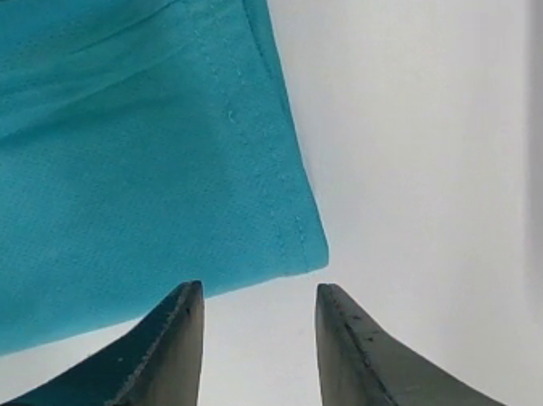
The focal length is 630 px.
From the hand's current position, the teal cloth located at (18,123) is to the left.
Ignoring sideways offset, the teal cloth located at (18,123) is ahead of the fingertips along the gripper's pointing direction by 2.4 in.
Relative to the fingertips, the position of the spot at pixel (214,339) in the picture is lower.
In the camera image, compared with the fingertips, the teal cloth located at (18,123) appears higher.
